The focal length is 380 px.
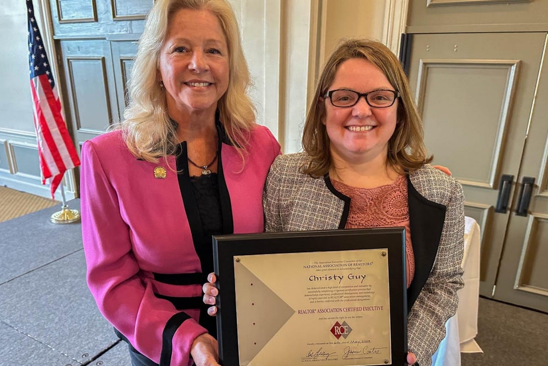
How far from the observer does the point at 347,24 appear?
2.59 metres

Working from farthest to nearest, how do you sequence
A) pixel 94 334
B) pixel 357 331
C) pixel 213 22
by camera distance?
pixel 94 334
pixel 213 22
pixel 357 331

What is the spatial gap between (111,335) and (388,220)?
2.05 meters

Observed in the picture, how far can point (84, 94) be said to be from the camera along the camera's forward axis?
13.5 feet

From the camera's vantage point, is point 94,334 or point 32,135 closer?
point 94,334

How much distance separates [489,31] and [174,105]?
2118mm

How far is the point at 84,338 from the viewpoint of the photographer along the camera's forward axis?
2310 millimetres

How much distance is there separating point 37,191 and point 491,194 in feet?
16.2

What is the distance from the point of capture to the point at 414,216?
102 centimetres

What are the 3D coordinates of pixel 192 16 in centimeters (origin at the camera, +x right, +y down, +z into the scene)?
(-23, -47, 108)

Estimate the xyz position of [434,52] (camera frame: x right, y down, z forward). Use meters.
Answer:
(1.05, -0.86, 2.53)

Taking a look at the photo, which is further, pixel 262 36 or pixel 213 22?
pixel 262 36

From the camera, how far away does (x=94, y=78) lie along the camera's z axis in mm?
3969

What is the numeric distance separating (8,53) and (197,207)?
15.2 feet

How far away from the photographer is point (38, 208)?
4316 mm

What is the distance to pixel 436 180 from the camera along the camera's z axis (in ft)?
3.42

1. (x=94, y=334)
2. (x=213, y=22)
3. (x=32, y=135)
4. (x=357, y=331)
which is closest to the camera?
(x=357, y=331)

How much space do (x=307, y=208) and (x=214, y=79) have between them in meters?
0.46

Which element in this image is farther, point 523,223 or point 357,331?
point 523,223

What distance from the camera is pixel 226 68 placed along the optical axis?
1.15 meters

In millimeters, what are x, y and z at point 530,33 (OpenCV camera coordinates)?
(1508, -882, 2274)

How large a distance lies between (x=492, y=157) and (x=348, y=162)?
1903 millimetres

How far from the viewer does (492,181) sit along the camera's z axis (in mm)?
2577
